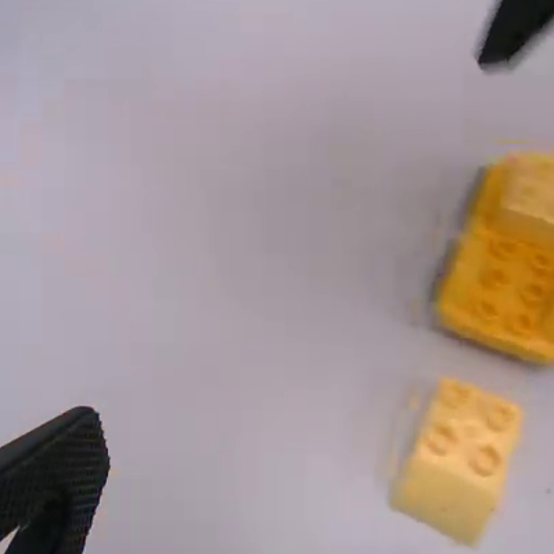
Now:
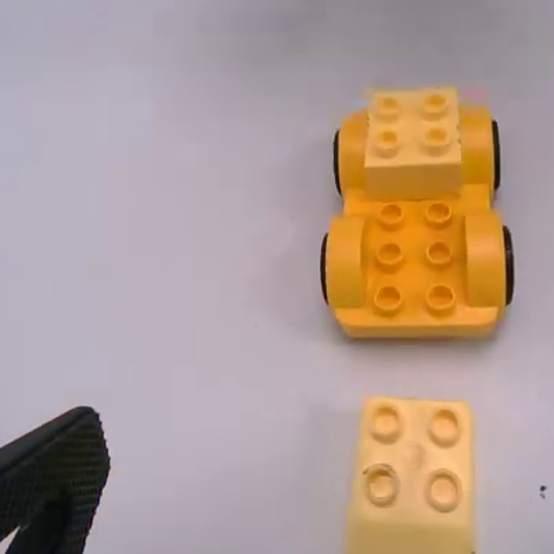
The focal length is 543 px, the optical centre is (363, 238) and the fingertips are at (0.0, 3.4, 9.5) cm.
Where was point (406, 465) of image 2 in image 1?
[463, 432]
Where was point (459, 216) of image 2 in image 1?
out of view
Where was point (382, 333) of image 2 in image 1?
[471, 334]
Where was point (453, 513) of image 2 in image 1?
[488, 478]
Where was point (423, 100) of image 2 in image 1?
out of view
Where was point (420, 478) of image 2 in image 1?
[471, 445]
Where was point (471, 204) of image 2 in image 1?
out of view
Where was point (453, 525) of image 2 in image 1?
[485, 486]
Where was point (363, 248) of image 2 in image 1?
[479, 266]
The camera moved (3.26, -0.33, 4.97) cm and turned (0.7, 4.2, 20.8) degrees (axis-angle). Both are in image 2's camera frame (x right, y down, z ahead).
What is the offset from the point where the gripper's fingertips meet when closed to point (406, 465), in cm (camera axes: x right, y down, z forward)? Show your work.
Match in image 1: (463, 432)
Lens distortion: small
With the camera's turn undone = (463, 432) rotated by (-0.7, -4.2, -20.8) degrees = (486, 396)
Shift in x = 486 - 406 = 80 px
Pixels from centre = 486 - 363 = 123 px
Depth = (focal length * move right - pixels from centre * move ahead) / shift = (543 * 3.26 - 123 * 4.97) / 80 = (1770.18 - 611.31) / 80 = 1158.87 / 80 = 14.5 cm
Right of the camera = (x - centre x) * depth / focal length = (406 - 363) * 14.5 / 543 = 1.1 cm
Down from the camera = (y - centre y) * depth / focal length = (465 - 238) * 14.5 / 543 = 6.1 cm
Offset = (right, down, depth) - fingertips = (1.1, 6.1, 14.5) - (0.0, 3.4, 9.5) = (1.1, 2.7, 5.0) cm
Would the fingertips close on that exact spot? no
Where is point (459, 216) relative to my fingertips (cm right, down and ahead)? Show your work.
Match in image 1: out of view, so can't triangulate
Depth by eye ≈ 18.1 cm
Right of the camera = (x - centre x) * depth / focal length = (459 - 363) * 18.1 / 543 = 3.2 cm
Down from the camera = (y - centre y) * depth / focal length = (216 - 238) * 18.1 / 543 = -0.7 cm
Offset = (right, down, depth) - fingertips = (3.2, -0.7, 18.1) - (0.0, 3.4, 9.5) = (3.2, -4.1, 8.6) cm
Would the fingertips close on that exact spot? no
